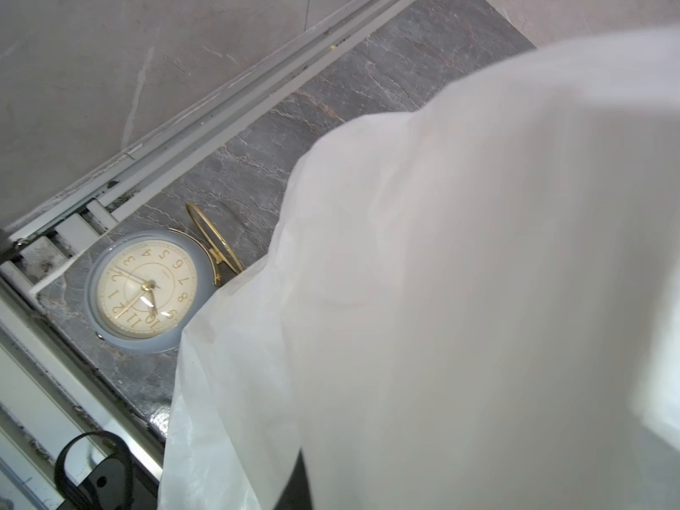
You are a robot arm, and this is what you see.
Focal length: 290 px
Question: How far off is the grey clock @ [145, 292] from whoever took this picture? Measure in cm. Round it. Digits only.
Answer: 21

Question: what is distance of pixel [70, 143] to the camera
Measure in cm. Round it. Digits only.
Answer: 27

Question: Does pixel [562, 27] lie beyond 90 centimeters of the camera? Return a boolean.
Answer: False

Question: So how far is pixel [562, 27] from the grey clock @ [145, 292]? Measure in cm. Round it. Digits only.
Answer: 66

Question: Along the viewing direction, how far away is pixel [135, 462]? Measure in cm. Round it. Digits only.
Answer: 22

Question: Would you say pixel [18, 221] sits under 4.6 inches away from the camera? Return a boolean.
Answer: False

